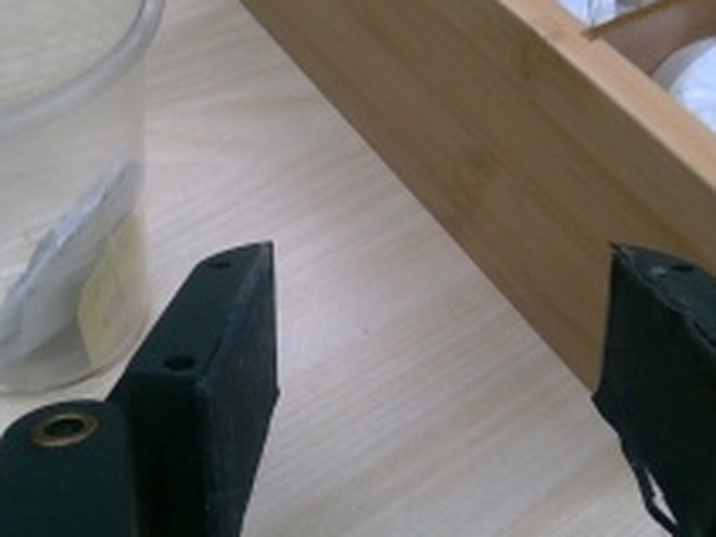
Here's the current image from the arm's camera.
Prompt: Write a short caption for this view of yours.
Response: An open gripper between a clear cup and a wooden box.

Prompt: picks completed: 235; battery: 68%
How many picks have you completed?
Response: 235 picks

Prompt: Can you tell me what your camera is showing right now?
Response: Two dark gripper fingers are open above a light wood-grain surface, with a clear cup holding something flat and pale on the left and a wooden box with white items in it on the right.

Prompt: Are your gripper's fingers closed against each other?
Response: No, they're apart.

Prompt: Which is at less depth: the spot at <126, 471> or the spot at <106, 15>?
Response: The spot at <126, 471>.

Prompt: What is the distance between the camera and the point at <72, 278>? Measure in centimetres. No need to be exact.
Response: 15 centimetres.

